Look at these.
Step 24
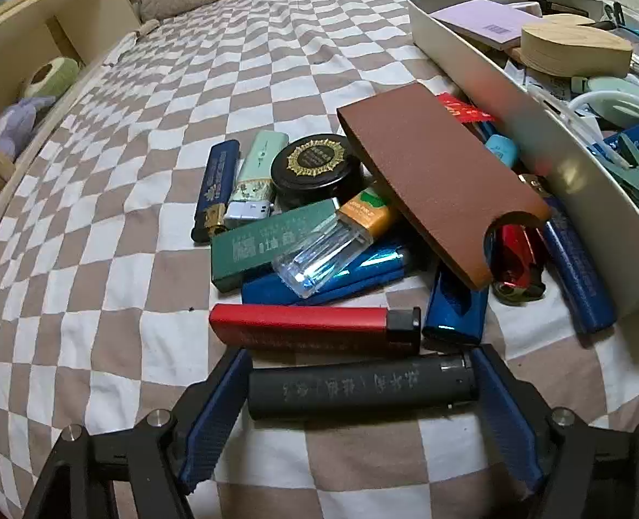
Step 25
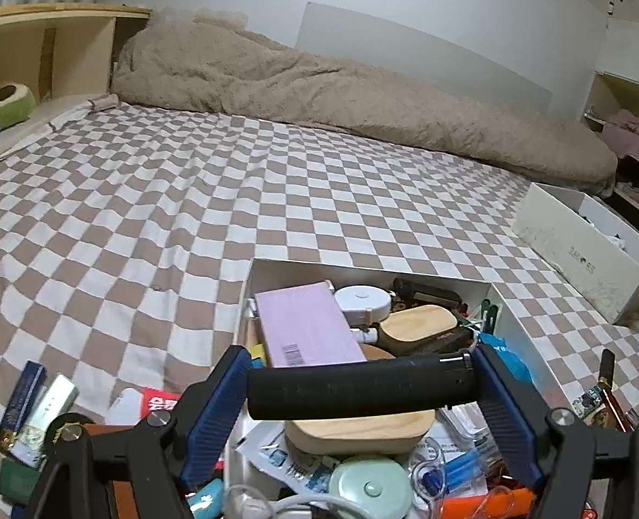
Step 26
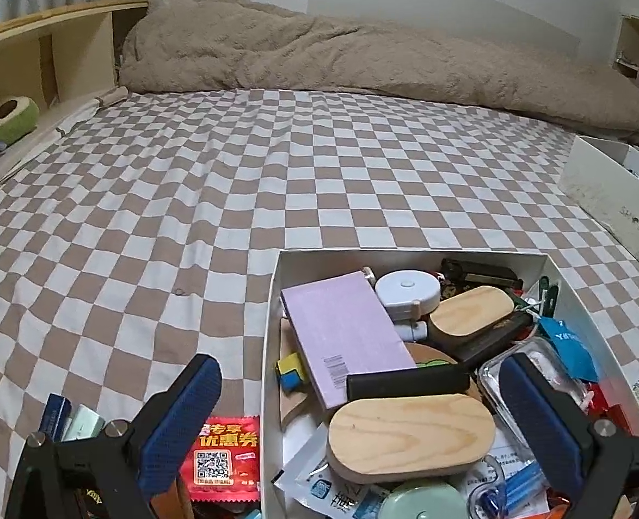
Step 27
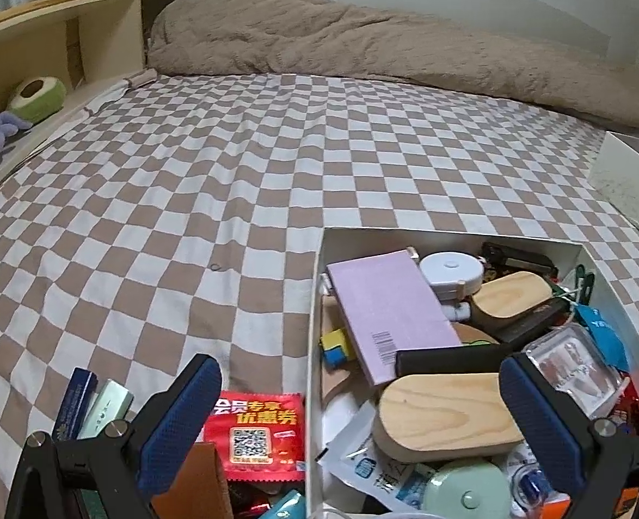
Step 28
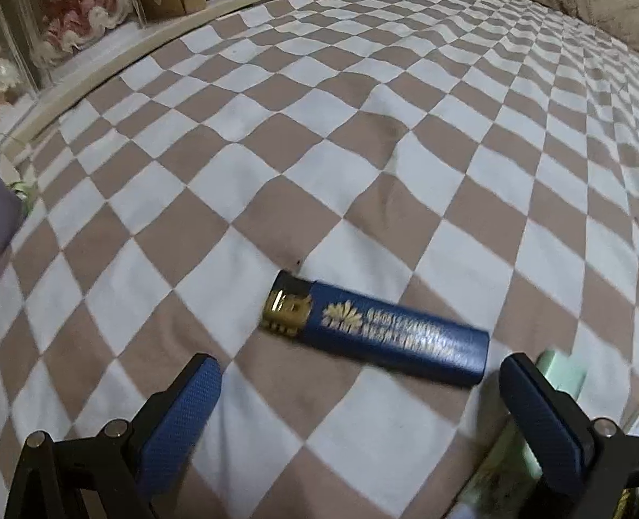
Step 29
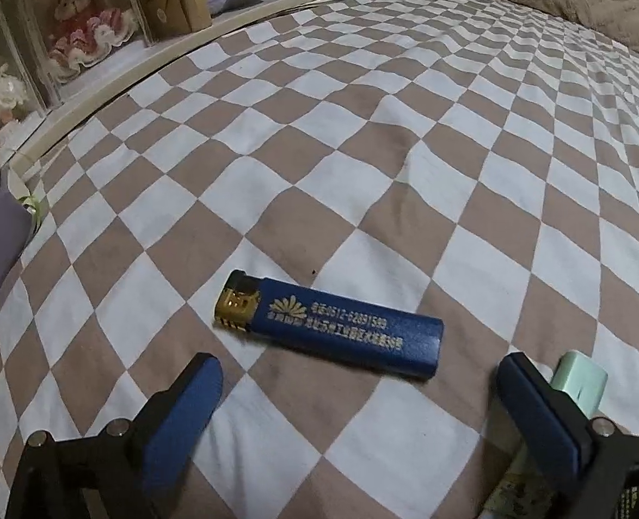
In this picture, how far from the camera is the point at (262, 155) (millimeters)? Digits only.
178

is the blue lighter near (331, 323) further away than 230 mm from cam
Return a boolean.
false

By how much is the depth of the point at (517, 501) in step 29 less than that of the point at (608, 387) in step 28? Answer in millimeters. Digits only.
27

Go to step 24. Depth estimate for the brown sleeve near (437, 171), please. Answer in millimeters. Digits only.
121

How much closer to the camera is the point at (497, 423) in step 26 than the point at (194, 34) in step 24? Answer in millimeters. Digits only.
323

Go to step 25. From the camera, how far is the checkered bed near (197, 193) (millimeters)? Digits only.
482

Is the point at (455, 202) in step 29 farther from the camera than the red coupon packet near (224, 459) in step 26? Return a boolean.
false

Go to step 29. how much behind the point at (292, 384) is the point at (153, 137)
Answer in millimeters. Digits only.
104

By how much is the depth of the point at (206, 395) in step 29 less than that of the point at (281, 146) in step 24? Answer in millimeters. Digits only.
104

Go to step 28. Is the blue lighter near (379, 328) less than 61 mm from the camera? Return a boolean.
false

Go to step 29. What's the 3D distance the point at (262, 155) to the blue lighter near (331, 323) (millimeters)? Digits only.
112

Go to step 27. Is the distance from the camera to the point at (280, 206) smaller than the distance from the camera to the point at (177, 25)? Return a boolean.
true

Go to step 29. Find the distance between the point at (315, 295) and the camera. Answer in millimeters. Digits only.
114

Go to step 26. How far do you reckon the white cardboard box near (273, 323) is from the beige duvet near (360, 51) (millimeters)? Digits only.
871

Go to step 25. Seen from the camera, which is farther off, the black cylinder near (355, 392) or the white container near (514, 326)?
white container

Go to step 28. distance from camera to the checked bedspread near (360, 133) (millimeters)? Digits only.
178

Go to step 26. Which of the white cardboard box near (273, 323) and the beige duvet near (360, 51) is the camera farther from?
beige duvet

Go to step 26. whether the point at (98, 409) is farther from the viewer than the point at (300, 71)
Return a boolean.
false

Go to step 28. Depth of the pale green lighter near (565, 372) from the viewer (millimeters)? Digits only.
95

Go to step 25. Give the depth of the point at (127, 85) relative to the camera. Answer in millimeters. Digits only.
762

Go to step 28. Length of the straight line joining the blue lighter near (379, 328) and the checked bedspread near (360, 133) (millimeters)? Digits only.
117

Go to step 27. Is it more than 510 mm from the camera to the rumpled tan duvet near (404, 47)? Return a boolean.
true

